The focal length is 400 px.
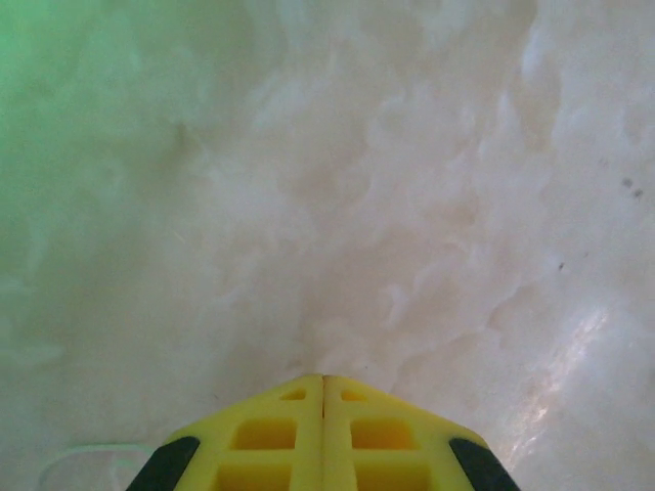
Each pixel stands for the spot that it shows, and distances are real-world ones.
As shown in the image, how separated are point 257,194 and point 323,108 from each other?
0.035 meters

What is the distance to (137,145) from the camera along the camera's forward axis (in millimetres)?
135

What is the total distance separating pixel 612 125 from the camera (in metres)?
0.122

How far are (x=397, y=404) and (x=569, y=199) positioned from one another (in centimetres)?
8.9

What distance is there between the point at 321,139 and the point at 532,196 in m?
0.068

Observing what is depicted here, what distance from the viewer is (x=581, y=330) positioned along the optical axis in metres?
0.121

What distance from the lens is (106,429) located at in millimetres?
132

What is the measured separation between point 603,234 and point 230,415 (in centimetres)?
11.9

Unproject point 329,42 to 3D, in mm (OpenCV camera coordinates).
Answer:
(3, -67, 131)

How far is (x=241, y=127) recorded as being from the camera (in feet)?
0.433

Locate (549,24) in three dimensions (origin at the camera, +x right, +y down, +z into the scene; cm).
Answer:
(7.2, -7.1, 12.5)

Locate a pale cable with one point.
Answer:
[95, 447]

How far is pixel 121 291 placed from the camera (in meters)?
0.133

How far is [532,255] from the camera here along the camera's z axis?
0.123 metres

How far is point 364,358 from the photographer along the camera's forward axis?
12.6 cm
